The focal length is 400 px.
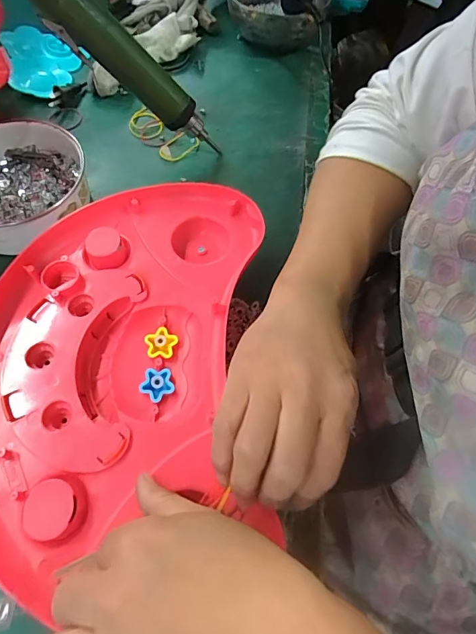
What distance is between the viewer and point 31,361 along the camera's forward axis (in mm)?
315

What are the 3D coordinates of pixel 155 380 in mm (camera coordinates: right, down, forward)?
(-66, 48, 320)

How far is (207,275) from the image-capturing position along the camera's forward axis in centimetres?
35.8

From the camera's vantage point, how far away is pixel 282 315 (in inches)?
11.01

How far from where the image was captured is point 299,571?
195 mm

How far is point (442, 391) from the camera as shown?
8.75 inches

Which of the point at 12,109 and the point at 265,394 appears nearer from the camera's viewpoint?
the point at 265,394

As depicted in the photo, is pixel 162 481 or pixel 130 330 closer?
pixel 162 481

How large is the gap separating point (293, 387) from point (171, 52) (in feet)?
1.777

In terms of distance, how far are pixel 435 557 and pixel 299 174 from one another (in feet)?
1.251

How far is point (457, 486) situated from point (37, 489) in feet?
0.785

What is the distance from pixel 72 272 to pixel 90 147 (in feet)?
0.638

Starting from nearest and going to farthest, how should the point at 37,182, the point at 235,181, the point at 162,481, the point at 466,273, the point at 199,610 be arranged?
the point at 199,610 < the point at 466,273 < the point at 162,481 < the point at 37,182 < the point at 235,181

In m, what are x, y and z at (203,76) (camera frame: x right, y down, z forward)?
(-0.050, -0.345, 0.539)

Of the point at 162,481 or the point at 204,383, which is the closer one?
the point at 162,481

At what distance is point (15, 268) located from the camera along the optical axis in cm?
32.7

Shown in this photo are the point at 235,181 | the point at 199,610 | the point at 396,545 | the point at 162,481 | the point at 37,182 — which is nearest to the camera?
the point at 199,610

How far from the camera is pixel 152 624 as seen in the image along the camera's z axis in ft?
0.588

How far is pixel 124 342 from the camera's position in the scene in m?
0.337

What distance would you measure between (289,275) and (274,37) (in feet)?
1.407

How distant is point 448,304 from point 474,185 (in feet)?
0.203

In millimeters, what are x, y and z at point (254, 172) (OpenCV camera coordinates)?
(18, -178, 475)

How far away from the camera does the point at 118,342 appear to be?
0.336m
